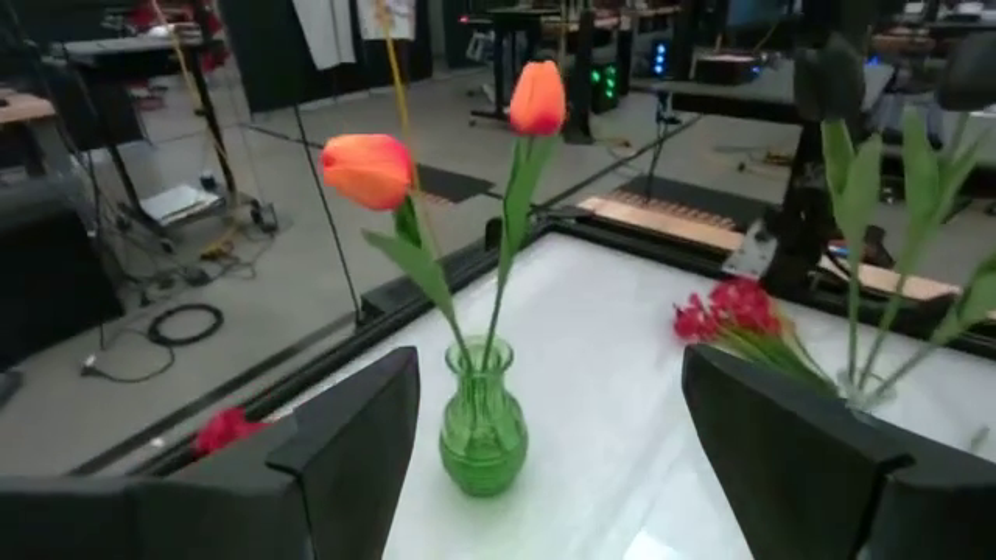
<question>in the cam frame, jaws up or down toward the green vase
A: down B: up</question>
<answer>A</answer>
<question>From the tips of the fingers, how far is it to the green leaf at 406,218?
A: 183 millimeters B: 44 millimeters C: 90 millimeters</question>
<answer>A</answer>
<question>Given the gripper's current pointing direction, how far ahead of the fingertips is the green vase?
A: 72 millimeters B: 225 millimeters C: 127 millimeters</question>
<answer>B</answer>
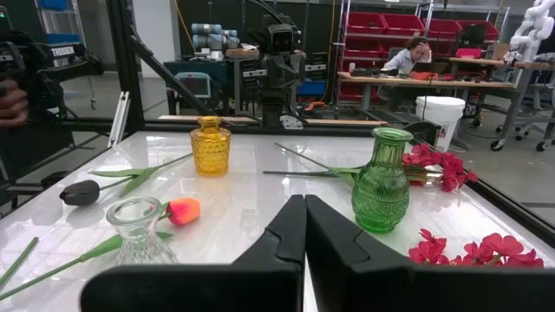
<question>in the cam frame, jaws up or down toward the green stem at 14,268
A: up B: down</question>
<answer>B</answer>
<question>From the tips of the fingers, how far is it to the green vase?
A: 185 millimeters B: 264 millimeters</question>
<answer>B</answer>
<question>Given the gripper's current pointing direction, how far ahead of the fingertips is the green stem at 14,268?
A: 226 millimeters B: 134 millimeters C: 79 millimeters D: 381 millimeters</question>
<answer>B</answer>
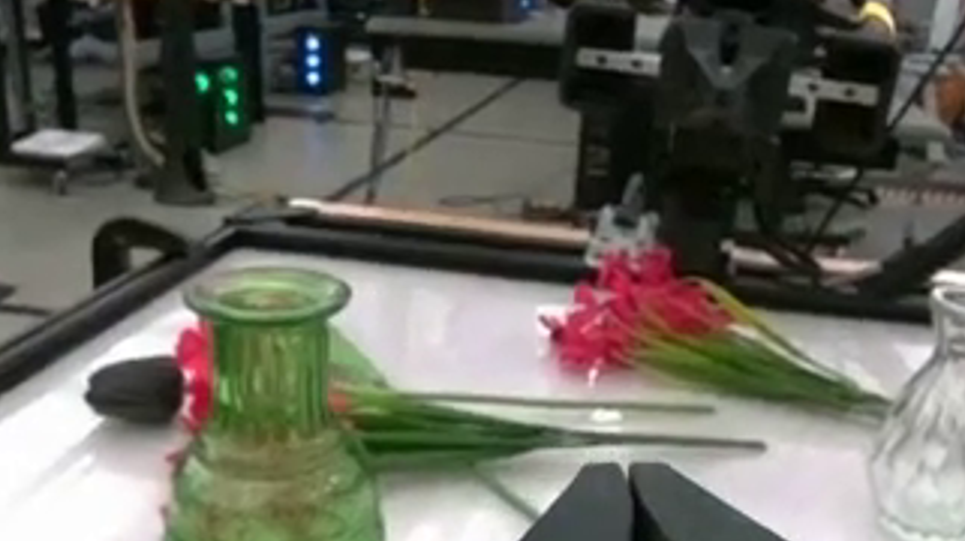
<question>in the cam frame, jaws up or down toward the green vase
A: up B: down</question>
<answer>B</answer>
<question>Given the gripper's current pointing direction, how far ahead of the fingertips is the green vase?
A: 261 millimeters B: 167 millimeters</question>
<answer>B</answer>
